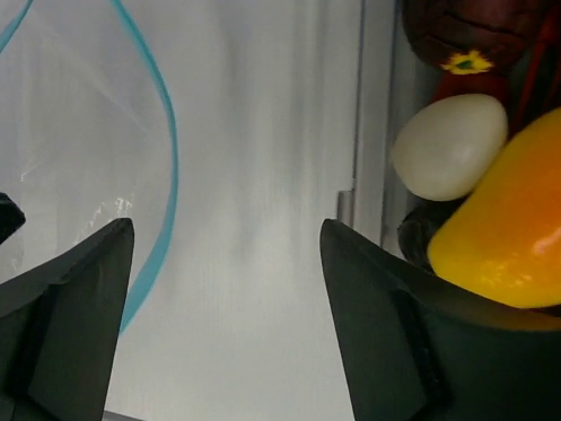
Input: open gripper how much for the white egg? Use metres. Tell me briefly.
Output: The true width of the white egg is 0.058 m.
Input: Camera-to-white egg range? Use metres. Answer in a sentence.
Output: The range from the camera to the white egg is 0.211 m.
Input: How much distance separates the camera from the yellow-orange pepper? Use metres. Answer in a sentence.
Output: By my estimate, the yellow-orange pepper is 0.184 m from the camera.
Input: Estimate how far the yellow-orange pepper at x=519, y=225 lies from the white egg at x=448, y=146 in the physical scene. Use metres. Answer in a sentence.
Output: The vector from the white egg to the yellow-orange pepper has a length of 0.047 m.
